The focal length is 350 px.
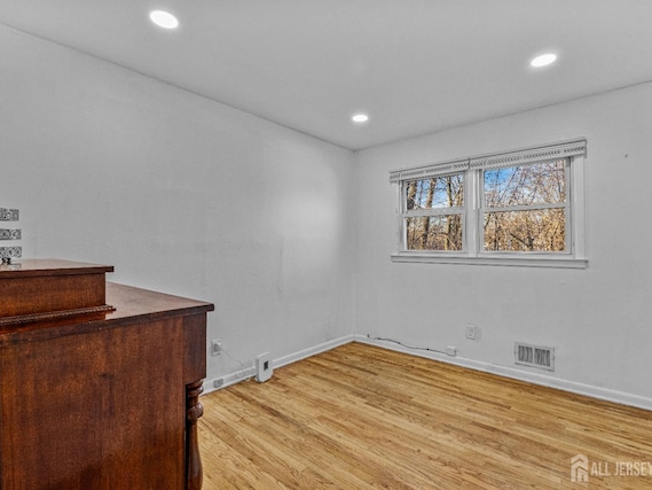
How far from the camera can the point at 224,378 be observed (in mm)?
2940

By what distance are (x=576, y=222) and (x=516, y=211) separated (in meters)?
0.50

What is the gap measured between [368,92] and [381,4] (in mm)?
1003

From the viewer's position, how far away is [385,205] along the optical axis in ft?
13.5

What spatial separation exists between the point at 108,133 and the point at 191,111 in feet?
2.16

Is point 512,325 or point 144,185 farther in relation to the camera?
point 512,325

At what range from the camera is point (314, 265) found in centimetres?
389

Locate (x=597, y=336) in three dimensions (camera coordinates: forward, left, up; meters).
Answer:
(2.80, -2.14, -0.72)

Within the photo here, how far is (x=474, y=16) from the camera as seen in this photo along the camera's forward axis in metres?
1.85

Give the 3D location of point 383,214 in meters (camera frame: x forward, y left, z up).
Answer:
(4.14, -0.67, 0.36)

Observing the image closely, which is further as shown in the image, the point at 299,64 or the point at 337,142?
the point at 337,142

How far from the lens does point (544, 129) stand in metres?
3.04

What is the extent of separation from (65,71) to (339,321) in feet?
11.0

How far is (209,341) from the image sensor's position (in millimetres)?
2864

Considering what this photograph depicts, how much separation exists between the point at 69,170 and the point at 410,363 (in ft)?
10.7

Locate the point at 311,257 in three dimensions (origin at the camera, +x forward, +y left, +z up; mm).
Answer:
(3840, 161, -137)

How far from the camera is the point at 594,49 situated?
216 centimetres

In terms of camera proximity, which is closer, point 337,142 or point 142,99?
point 142,99

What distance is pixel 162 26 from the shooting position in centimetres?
196

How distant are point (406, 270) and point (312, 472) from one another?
8.02ft

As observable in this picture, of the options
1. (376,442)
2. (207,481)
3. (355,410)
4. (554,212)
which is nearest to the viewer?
(207,481)

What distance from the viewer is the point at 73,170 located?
2.19 m

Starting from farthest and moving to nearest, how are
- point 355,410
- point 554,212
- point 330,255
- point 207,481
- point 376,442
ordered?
point 330,255
point 554,212
point 355,410
point 376,442
point 207,481
